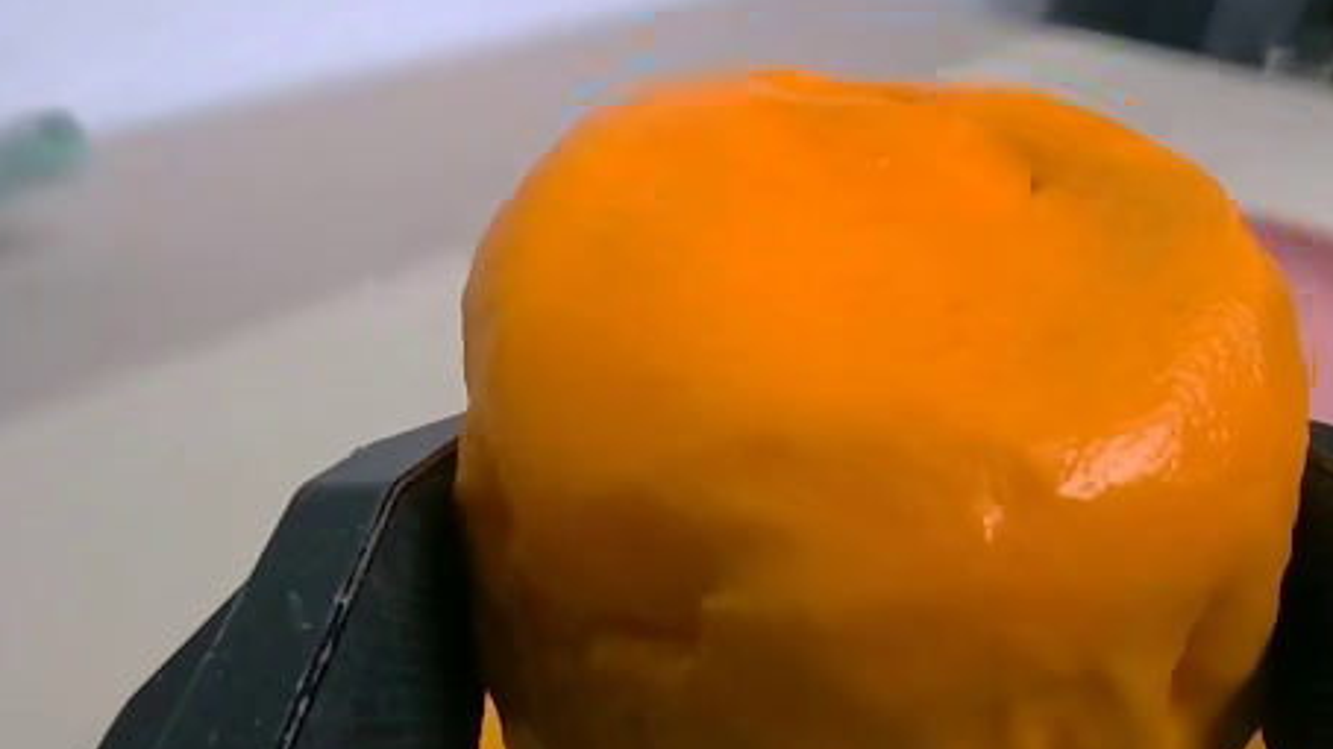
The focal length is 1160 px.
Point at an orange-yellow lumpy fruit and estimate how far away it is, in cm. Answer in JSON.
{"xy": [882, 518], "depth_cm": 6.2}
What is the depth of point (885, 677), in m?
0.06
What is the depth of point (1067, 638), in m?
0.06
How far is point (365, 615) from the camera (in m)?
0.07
